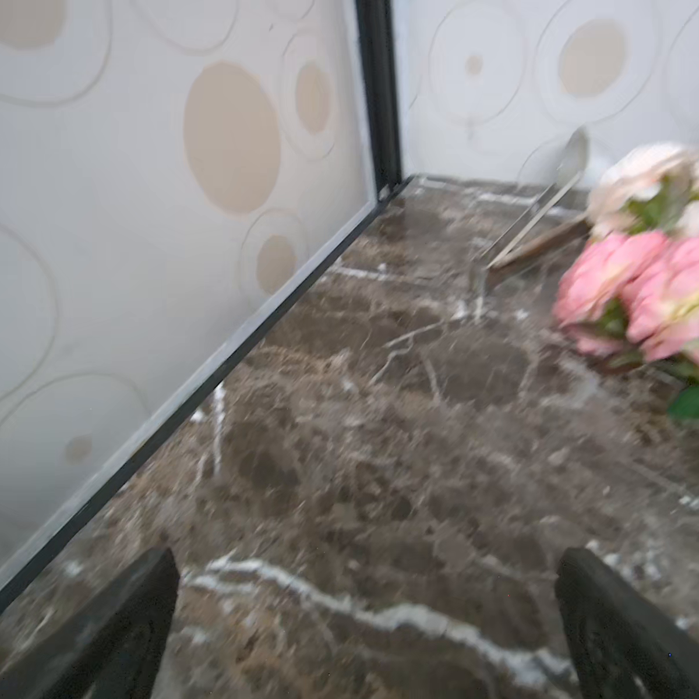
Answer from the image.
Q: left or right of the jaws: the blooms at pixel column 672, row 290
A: It's right for the blooms at pixel column 672, row 290.
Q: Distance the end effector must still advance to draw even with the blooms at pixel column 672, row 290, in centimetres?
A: Close to 12.1 centimetres.
